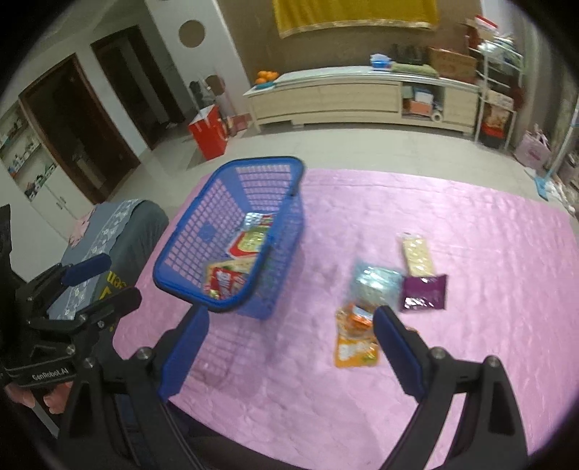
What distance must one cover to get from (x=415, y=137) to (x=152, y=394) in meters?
1.63

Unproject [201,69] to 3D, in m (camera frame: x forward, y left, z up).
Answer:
(1.416, 0.817, 1.614)

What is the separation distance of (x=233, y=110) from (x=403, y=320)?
222.3 cm

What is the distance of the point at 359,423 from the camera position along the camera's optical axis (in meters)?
0.21

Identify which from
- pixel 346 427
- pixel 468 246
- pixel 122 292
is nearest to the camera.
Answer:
pixel 122 292

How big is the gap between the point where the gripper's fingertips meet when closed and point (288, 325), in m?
0.20

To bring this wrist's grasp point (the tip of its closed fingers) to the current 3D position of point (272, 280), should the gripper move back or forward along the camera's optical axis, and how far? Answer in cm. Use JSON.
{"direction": "forward", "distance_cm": 17.6}

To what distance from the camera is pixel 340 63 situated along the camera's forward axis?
1.26m

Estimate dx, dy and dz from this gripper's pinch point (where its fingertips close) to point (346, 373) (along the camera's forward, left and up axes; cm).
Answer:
(12.6, -7.4, -13.5)

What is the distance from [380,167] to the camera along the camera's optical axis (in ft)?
3.58

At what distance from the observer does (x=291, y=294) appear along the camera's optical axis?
345 millimetres

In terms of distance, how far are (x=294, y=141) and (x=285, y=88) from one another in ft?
1.34

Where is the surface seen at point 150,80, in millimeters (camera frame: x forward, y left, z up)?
(2142, 2149, 2533)

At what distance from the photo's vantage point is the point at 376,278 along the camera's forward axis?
0.28 m

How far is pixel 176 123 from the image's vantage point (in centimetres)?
285.6

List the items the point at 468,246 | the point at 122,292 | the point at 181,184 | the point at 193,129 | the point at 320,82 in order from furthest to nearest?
the point at 181,184
the point at 193,129
the point at 320,82
the point at 468,246
the point at 122,292

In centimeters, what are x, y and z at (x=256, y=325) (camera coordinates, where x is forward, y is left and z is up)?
(32.8, 5.3, -12.5)

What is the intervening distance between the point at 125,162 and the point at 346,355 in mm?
3284

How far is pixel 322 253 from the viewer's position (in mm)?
373

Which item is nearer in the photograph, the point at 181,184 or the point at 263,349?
the point at 263,349

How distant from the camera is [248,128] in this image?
1.78 meters

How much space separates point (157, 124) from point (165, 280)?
4.23 m

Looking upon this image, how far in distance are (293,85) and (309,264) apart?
55.86 inches

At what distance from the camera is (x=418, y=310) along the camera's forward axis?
276mm

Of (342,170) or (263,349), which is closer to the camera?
(263,349)

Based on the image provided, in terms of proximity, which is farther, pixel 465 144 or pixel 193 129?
pixel 193 129

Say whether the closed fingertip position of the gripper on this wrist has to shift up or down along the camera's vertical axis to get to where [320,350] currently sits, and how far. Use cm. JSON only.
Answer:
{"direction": "down", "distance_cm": 11.0}
